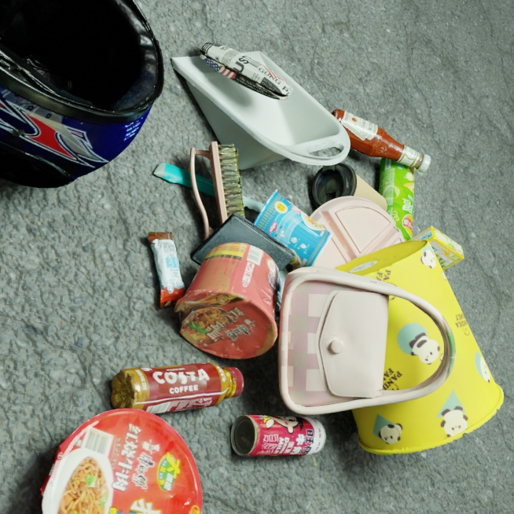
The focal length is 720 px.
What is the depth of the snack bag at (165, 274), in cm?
97.6
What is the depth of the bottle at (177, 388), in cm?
90.9
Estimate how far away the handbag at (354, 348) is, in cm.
95.9
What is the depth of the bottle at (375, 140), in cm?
134.4
